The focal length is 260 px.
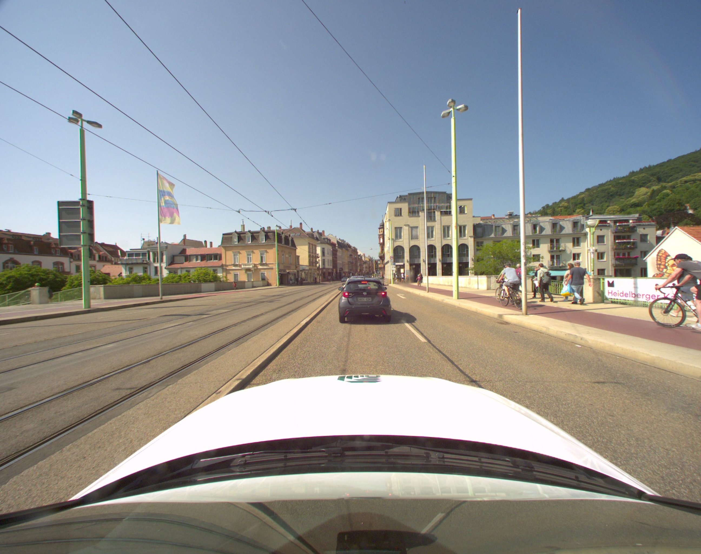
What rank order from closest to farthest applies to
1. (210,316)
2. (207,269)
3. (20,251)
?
(210,316), (207,269), (20,251)

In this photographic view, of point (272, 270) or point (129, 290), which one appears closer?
point (129, 290)

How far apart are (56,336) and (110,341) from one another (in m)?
3.00

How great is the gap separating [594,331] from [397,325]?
4.61m

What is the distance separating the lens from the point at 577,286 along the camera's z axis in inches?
413

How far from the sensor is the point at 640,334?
5.60m

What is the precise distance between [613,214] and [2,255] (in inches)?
4768

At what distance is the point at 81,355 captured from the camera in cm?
531

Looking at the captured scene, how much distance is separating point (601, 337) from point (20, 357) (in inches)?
468

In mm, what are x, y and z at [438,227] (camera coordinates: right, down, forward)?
(14852, -8400, 46771)

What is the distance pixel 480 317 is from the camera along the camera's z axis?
9.40m

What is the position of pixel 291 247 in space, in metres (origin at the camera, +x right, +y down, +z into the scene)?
(-13.99, -5.99, 57.72)

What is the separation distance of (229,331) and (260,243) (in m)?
46.0

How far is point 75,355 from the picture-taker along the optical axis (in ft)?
17.5

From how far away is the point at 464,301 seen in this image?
13.2 m

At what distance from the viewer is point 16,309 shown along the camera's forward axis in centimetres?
1494

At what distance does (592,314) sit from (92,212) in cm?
2390

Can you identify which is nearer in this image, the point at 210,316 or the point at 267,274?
the point at 210,316

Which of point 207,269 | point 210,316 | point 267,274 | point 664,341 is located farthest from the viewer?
point 267,274

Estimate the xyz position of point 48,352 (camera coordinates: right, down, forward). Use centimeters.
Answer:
(-672, 166, 574)

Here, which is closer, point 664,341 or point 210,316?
point 664,341

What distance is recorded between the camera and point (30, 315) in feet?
40.3

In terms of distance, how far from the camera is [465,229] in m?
47.2
